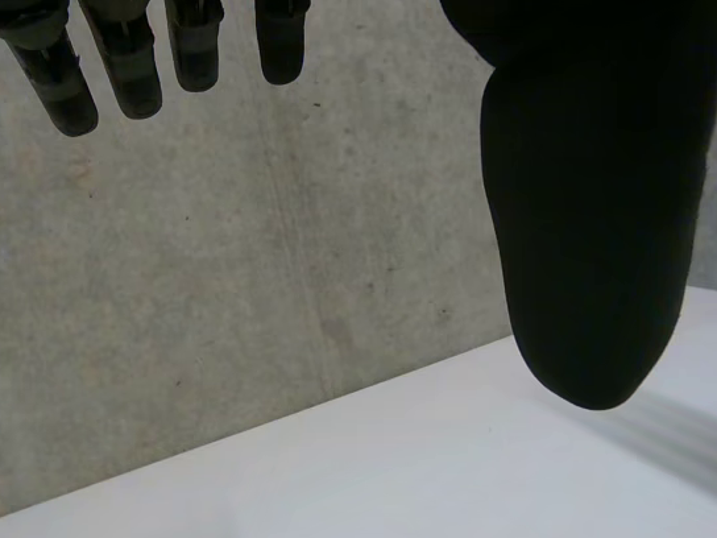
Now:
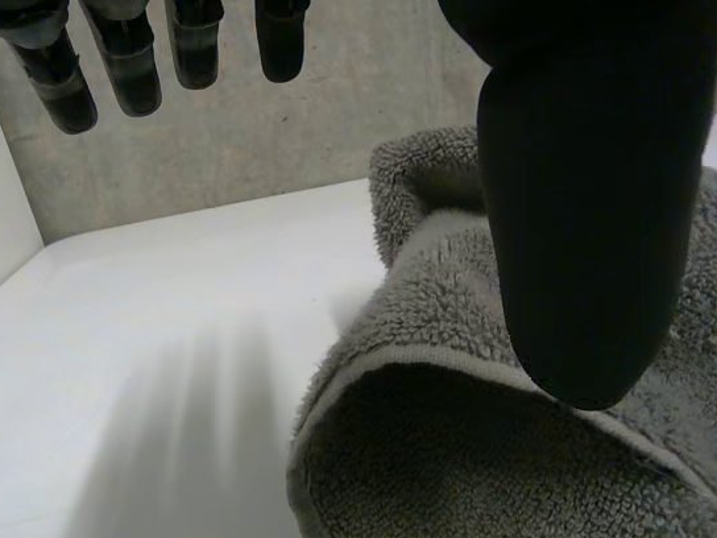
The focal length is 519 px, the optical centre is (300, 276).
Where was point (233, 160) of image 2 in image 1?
[131, 427]
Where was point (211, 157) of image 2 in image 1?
[108, 428]
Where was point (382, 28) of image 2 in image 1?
[261, 292]
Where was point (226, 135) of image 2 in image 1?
[121, 406]
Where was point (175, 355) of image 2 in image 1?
out of view
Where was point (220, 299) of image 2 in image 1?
out of view
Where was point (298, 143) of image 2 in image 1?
[194, 401]
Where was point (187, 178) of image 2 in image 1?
[85, 452]
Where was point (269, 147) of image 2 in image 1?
[165, 409]
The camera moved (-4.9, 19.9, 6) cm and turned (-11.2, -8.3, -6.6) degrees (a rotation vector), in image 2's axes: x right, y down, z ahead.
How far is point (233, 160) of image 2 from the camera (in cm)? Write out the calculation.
Match in image 1: (131, 427)
Lens distortion: small
Corrected for the turn = (131, 427) rotated by (11.2, 8.3, 6.6) degrees = (206, 304)
Shift in y = 304 - 160 = 144 px
Pixels from centre = 304 - 276 = 28 px
Depth = (focal length · move down - pixels from centre · move ahead) / shift = (519 · 19.9 - 28 · 6) / 144 = (10328.1 - 168) / 144 = 10160.1 / 144 = 70.6 cm
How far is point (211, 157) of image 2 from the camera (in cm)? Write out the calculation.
Match in image 1: (108, 428)
Lens distortion: small
Corrected for the turn = (108, 428) rotated by (11.2, 8.3, 6.6) degrees = (185, 302)
Shift in y = 302 - 157 = 145 px
Pixels from centre = 302 - 276 = 26 px
Depth = (focal length · move down - pixels from centre · move ahead) / shift = (519 · 19.9 - 26 · 6) / 145 = (10328.1 - 156) / 145 = 10172.1 / 145 = 70.2 cm
